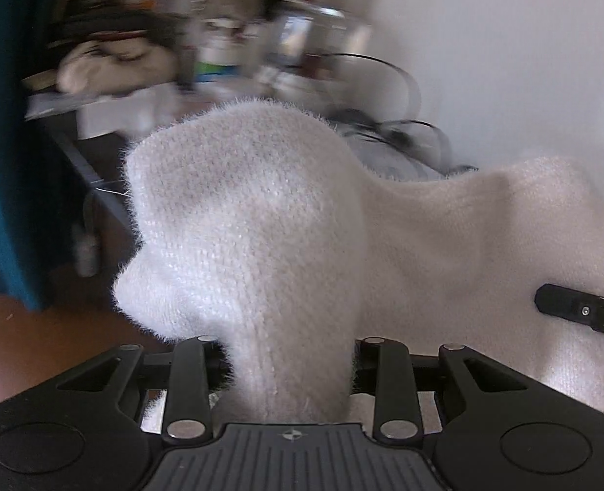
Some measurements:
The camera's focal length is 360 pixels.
(1) Is it pixel <241, 430> or pixel <552, 146> that's farther from the camera?
Solution: pixel <552, 146>
(2) For my depth test, please say which of pixel <290, 43> and pixel <1, 265> is the farther object.
Solution: pixel <1, 265>
(3) Calculate the distance from pixel <290, 43> to pixel <241, 430>. Use cm.
Solution: around 72.5 cm
(4) In this picture, how far from the camera is pixel <300, 432> in cm?
Solution: around 6.2 cm
(5) Tell me the distance from the viewpoint to pixel <474, 114>. Use cm.
Solution: around 65.4 cm
(6) How far does pixel <563, 148> lie from the point of view of this shot in cm?
Solution: around 55.9 cm
(7) how far pixel <552, 146> from pixel <1, 265>
Use cm.
Solution: around 139.6 cm
